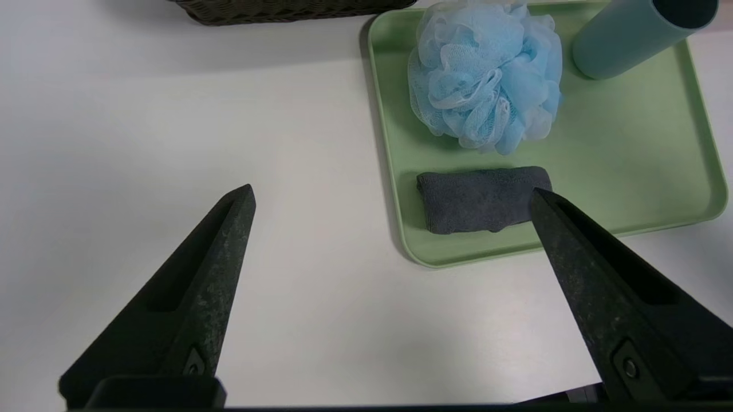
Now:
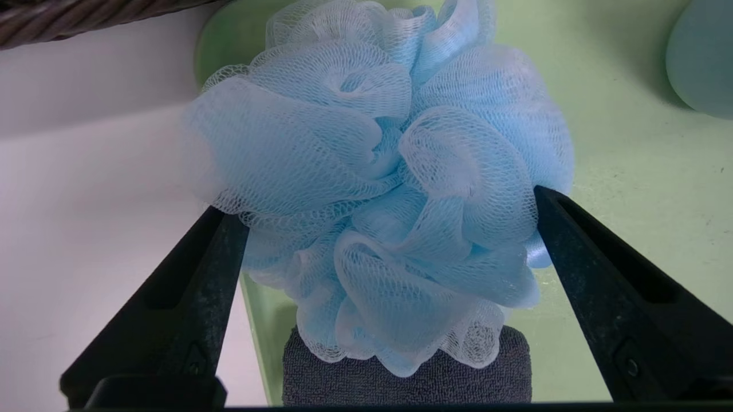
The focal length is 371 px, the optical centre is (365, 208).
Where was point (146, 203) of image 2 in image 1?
[320, 111]
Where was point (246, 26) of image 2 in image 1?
[389, 24]
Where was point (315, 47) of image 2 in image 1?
out of view
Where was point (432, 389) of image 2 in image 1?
[506, 182]
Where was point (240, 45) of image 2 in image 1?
[385, 32]
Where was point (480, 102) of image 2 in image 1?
[531, 19]
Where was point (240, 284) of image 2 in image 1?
[376, 159]
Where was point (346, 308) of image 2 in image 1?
[489, 92]
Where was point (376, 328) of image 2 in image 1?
[511, 83]
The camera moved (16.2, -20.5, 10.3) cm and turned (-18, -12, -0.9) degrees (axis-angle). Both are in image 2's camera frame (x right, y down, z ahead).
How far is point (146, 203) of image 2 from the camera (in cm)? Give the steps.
Match in image 1: (320, 111)
Lens distortion: small
Without the rotation = (320, 111) rotated by (18, 12, 0.9) degrees = (401, -30)
Disparity in x = 401 - 146 = 255 px
Pixels from centre = 401 - 365 = 36 px
Depth = (focal length * move right - pixels from centre * move ahead) / disparity = (371 * 16.2 - 36 * 10.3) / 255 = (6010.2 - 370.8) / 255 = 5639.4 / 255 = 22.1 cm
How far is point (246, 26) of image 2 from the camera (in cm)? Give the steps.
Match in image 1: (389, 24)
Lens distortion: small
Without the rotation = (389, 24) rotated by (18, 12, 0.9) degrees = (492, -168)
Disparity in x = 492 - 246 = 246 px
Pixels from centre = 492 - 365 = 127 px
Depth = (focal length * move right - pixels from centre * move ahead) / disparity = (371 * 16.2 - 127 * 10.3) / 246 = (6010.2 - 1308.1) / 246 = 4702.1 / 246 = 19.1 cm
